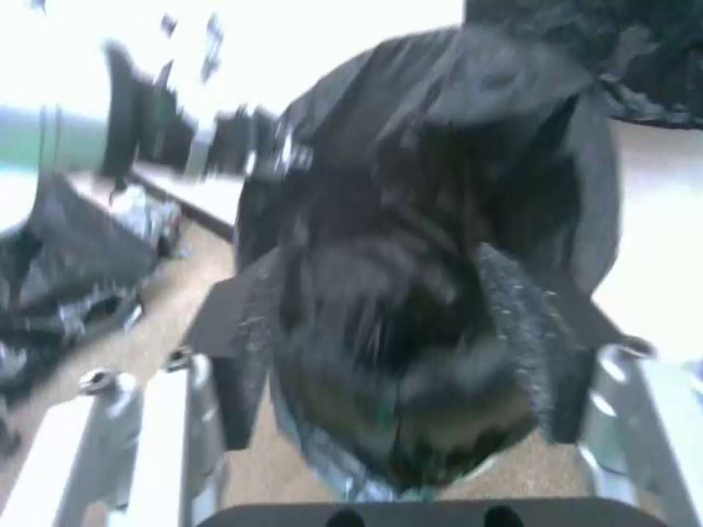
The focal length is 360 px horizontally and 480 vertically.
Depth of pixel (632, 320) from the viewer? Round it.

19 inches

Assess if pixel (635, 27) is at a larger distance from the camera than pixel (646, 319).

No

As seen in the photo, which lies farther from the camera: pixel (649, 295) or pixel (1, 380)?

Pixel (1, 380)

